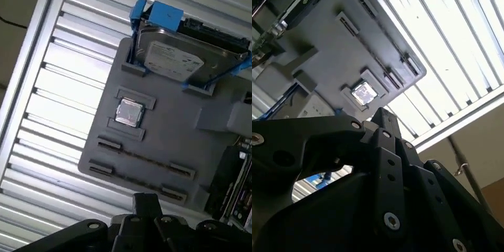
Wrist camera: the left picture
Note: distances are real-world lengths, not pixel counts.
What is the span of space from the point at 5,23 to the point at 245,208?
120.6 cm

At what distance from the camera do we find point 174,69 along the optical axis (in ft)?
1.03

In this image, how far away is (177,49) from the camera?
24.8 centimetres

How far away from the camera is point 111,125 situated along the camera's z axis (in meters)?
0.36

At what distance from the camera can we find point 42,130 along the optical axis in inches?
14.83

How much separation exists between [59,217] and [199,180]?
8.51 inches

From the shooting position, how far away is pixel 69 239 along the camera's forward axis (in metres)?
0.10

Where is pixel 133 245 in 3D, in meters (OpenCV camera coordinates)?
(0.003, 0.042, 0.089)

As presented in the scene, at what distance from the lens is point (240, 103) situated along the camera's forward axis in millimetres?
235

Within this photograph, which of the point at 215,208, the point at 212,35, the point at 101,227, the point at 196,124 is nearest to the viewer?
the point at 101,227

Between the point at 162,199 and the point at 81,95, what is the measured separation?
19.2 centimetres

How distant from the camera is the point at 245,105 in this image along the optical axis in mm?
234

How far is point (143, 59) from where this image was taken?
0.32m

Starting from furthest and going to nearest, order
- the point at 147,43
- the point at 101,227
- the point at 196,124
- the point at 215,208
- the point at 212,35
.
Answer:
the point at 196,124, the point at 215,208, the point at 147,43, the point at 212,35, the point at 101,227

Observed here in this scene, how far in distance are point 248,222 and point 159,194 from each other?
121 millimetres

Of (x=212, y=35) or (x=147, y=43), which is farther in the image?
(x=147, y=43)

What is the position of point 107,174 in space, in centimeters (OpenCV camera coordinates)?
(-2.5, 6.6, 35.0)

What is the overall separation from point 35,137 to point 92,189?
115mm

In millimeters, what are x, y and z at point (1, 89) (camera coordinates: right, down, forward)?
(-558, -163, 1146)

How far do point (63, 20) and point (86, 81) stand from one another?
0.309ft

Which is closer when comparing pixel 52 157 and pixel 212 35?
pixel 212 35

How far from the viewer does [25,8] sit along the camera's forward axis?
3.746ft

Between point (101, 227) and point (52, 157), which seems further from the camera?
point (52, 157)
